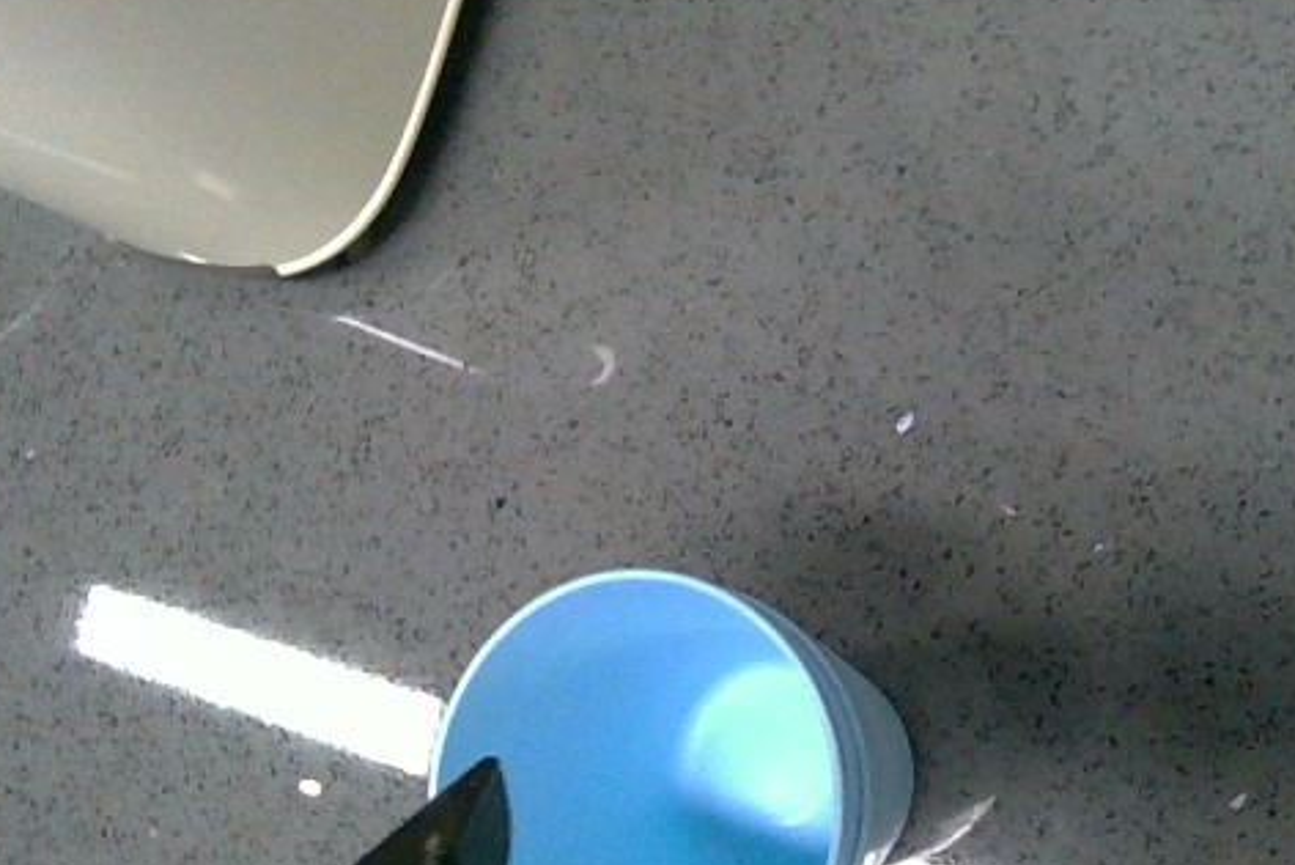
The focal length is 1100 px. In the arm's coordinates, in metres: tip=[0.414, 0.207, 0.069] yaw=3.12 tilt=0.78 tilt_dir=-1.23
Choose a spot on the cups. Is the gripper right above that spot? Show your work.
Cups: at (648, 808)
Where the gripper would land: (1064, 772)
Offset right in the image: about -0.089 m
Offset up in the image: about -0.010 m
Image right, in the arm's axes = (cos(yaw), sin(yaw)) = (cos(3.12), sin(3.12)) = (-1.000, 0.022)
Image up, in the arm's axes = (-sin(yaw), cos(yaw)) = (-0.022, -1.000)
Move = offset right * image right + offset up * image up = -0.089 * (-1.000, 0.022) + (-0.010) * (-0.022, -1.000) = (0.089, 0.008) m
Goal = tip + move = (0.414, 0.207) + (0.089, 0.008) = (0.503, 0.215) m
Length of the move = sqrt(0.089^2 + 0.008^2) = 0.089 m
Lined up (within 0.02 m)? 0.089 >= 0.02, so no
